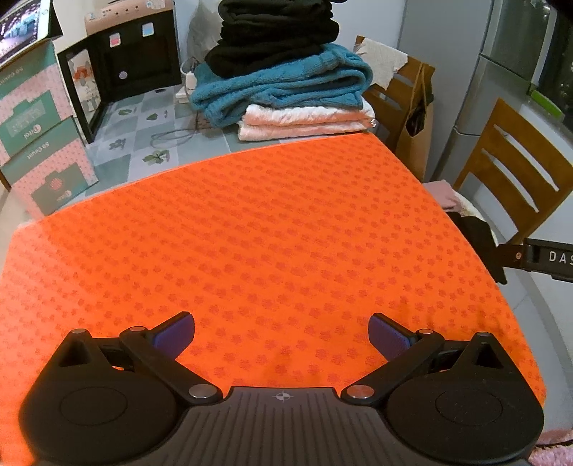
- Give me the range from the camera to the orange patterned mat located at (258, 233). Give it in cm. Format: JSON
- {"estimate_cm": 35.4}
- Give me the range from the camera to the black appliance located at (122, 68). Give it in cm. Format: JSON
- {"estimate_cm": 61.0}
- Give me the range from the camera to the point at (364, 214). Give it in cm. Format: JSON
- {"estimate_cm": 38.3}
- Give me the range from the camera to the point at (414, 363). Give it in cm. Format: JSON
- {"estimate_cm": 7.0}
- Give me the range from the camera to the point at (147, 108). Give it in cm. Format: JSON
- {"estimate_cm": 61.2}
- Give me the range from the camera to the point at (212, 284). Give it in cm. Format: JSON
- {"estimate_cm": 30.7}
